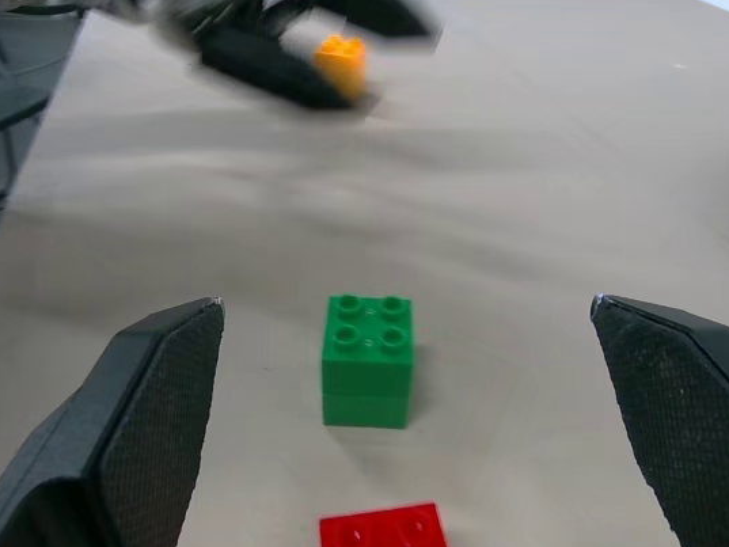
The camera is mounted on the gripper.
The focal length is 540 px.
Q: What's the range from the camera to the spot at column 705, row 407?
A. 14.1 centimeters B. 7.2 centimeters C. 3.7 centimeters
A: B.
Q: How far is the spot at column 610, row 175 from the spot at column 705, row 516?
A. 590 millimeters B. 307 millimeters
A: B.
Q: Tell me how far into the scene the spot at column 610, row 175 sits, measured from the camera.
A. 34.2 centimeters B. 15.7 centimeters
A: A.
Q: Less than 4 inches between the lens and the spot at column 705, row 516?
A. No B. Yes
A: B.
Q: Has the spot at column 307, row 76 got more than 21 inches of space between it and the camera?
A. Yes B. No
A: B.
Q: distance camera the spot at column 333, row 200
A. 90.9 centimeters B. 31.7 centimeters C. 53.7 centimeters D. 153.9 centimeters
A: B.
